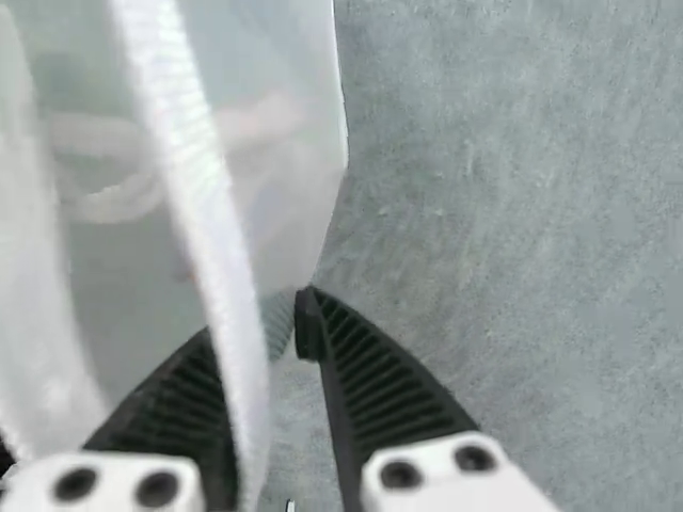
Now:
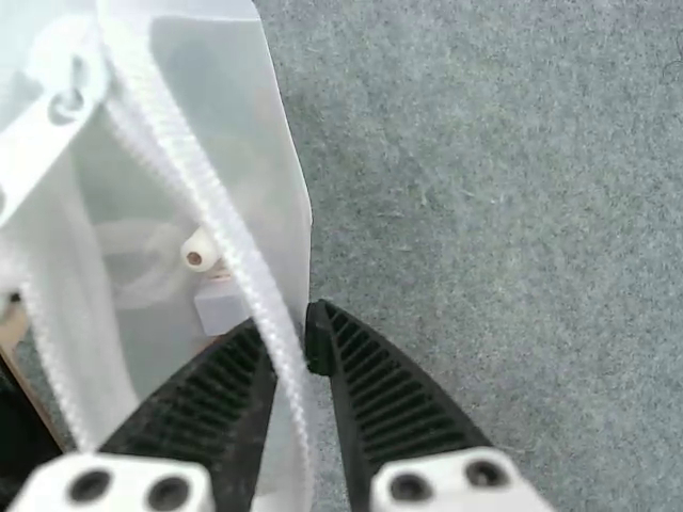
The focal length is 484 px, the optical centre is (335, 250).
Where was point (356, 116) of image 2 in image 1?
[416, 64]
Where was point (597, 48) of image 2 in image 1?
[681, 37]
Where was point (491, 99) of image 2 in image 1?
[561, 72]
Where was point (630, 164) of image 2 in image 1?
[680, 170]
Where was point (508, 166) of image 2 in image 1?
[562, 149]
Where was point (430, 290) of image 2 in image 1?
[454, 265]
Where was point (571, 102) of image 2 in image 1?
[641, 92]
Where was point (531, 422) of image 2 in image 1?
[524, 409]
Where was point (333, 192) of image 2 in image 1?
[375, 144]
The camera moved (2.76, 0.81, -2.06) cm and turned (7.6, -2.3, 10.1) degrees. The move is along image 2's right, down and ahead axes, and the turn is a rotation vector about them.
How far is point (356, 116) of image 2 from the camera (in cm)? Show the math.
In image 1: (416, 64)
Lens distortion: small
Corrected for the turn = (416, 64) rotated by (-7.6, 2.3, -10.1) degrees = (405, 121)
Shift in x = 405 - 356 = 49 px
Pixels from centre = 405 - 335 = 70 px
Depth = (focal length × move right - pixels from centre × move ahead) / shift = (484 × 2.76 - 70 × (-2.06)) / 49 = (1335.84 - (-144.2)) / 49 = 1480.04 / 49 = 30.2 cm
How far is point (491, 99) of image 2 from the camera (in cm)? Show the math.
In image 1: (561, 72)
Lens distortion: small
Corrected for the turn = (561, 72) rotated by (-7.6, 2.3, -10.1) degrees = (546, 102)
Shift in x = 546 - 491 = 55 px
Pixels from centre = 546 - 335 = 211 px
Depth = (focal length × move right - pixels from centre × move ahead) / shift = (484 × 2.76 - 211 × (-2.06)) / 55 = (1335.84 - (-434.66)) / 55 = 1770.5 / 55 = 32.2 cm
